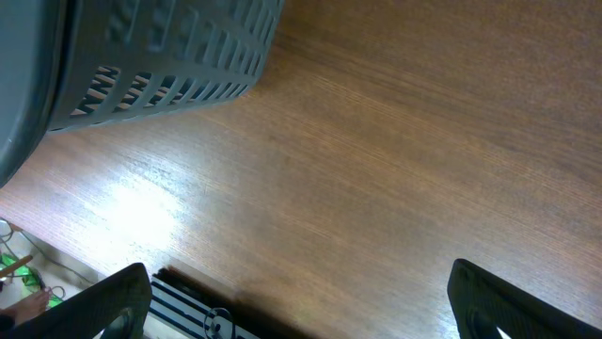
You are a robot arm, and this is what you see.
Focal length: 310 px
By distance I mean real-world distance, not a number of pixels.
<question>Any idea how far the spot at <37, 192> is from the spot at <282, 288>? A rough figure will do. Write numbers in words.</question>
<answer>Thirty-nine centimetres.</answer>
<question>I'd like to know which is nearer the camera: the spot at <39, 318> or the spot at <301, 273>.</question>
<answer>The spot at <39, 318>.</answer>
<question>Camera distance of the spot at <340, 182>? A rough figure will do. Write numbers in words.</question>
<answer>Thirty-five centimetres.</answer>
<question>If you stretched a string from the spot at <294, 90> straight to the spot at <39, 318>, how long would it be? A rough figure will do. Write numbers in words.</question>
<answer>Thirty-one centimetres.</answer>
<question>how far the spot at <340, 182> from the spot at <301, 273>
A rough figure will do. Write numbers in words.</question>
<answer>Twelve centimetres.</answer>
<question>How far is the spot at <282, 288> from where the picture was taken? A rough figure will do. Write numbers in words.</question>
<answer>Thirty-eight centimetres.</answer>
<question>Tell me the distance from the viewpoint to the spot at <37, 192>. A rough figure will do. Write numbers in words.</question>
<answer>Forty-five centimetres.</answer>
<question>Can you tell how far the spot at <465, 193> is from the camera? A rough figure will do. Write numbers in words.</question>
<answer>Thirty-two centimetres.</answer>
